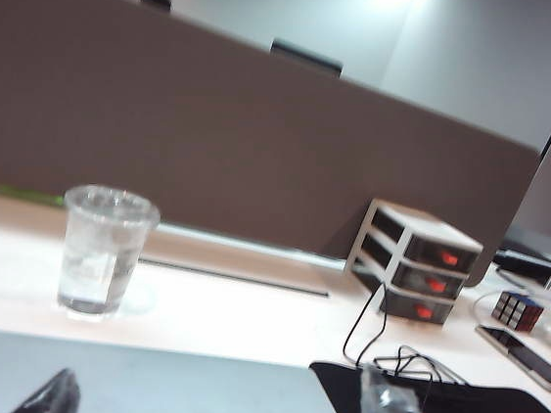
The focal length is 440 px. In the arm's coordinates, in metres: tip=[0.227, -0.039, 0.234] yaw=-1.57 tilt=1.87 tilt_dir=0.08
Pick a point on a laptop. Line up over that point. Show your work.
Laptop: at (134, 390)
Spot straight below the gripper: below the picture
Gap right in the picture ≈ -0.043 m
Gap up in the picture ≈ 0.247 m
Picture right, in the arm's axes = (cos(yaw), sin(yaw)) = (cos(-1.57), sin(-1.57)) = (0.001, -1.000)
Picture up, in the arm's axes = (-sin(yaw), cos(yaw)) = (1.000, 0.001)
Move = gap right × picture right + gap up × picture up = -0.043 × (0.001, -1.000) + 0.247 × (1.000, 0.001) = (0.247, 0.043) m
New position = tip + move = (0.227, -0.039) + (0.247, 0.043) = (0.474, 0.004) m
Length of the move = √(0.247² + 0.043²) = 0.251 m
Lined up already (within 0.02 m)? 0.251 ≥ 0.02, so no
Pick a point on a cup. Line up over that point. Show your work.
Cup: at (111, 222)
Spot straight below the gripper: below the picture
Gap right in the picture ≈ -0.119 m
Gap up in the picture ≈ 0.338 m
Picture right, in the arm's axes = (cos(yaw), sin(yaw)) = (cos(-1.57), sin(-1.57)) = (0.001, -1.000)
Picture up, in the arm's axes = (-sin(yaw), cos(yaw)) = (1.000, 0.001)
Move = gap right × picture right + gap up × picture up = -0.119 × (0.001, -1.000) + 0.338 × (1.000, 0.001) = (0.338, 0.119) m
New position = tip + move = (0.227, -0.039) + (0.338, 0.119) = (0.565, 0.080) m
Length of the move = √(0.338² + 0.119²) = 0.358 m
Lined up already (within 0.02 m)? 0.358 ≥ 0.02, so no
